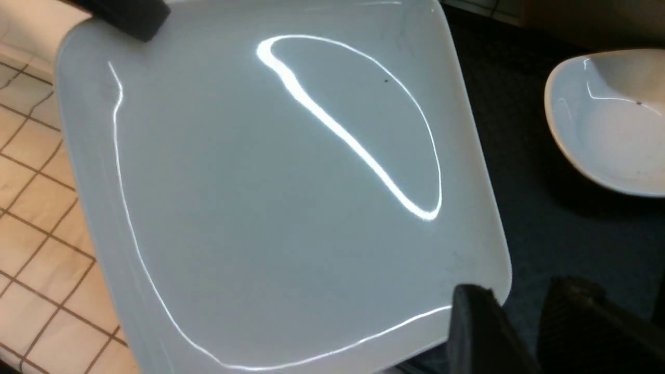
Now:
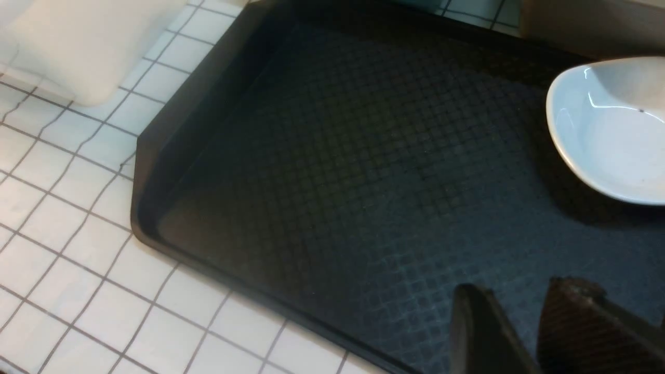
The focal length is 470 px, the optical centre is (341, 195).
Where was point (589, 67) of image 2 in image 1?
[588, 58]
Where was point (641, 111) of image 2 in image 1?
[639, 104]
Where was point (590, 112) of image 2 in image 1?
[588, 104]
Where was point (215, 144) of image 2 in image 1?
hidden
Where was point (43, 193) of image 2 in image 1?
[34, 173]
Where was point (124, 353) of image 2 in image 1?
[114, 335]
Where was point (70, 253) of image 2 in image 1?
[61, 233]
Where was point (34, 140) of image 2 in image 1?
[24, 118]
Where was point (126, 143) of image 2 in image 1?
hidden
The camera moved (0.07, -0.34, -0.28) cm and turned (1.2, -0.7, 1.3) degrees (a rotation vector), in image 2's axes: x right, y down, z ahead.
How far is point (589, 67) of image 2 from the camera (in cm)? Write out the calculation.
Same point in image 1: (588, 58)
Lens distortion: small
Corrected for the turn = (588, 58) rotated by (-1.2, 0.7, -1.3) degrees = (591, 62)
Disparity in y = 62 - 67 = -5 px, too small to triangulate
Depth ≈ 38.1 cm
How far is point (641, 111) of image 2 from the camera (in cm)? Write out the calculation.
Same point in image 1: (639, 104)
Lens distortion: small
Corrected for the turn = (639, 104) rotated by (-1.2, 0.7, -1.3) degrees = (644, 107)
Disparity in y = 107 - 111 = -4 px, too small to triangulate
Depth ≈ 38.0 cm
